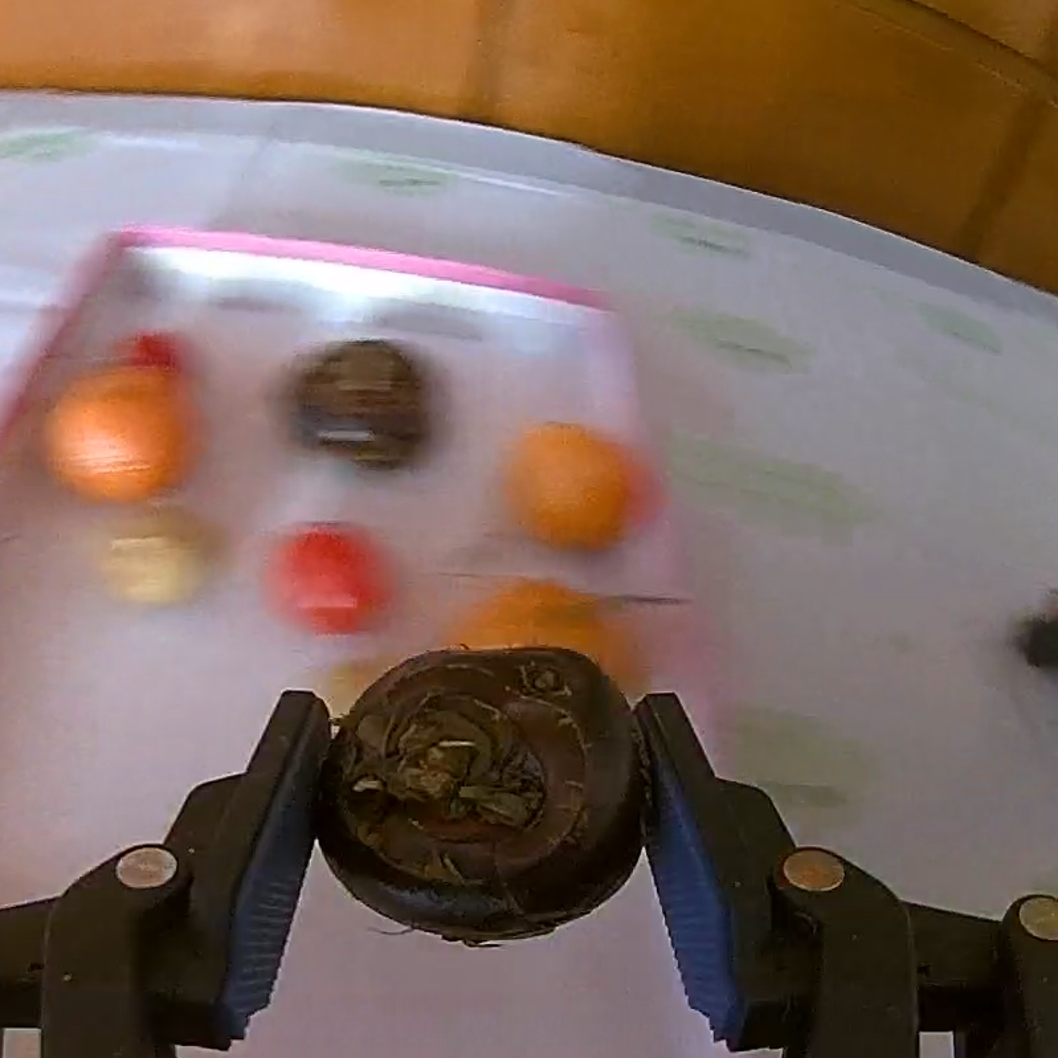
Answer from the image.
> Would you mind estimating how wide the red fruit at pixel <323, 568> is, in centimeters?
roughly 3.0 cm
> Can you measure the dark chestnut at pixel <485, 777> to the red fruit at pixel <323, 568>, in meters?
Somewhere around 0.105 m.
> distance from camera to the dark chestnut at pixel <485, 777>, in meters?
Around 0.099 m.
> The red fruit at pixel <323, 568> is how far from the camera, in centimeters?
Approximately 19.5 cm.
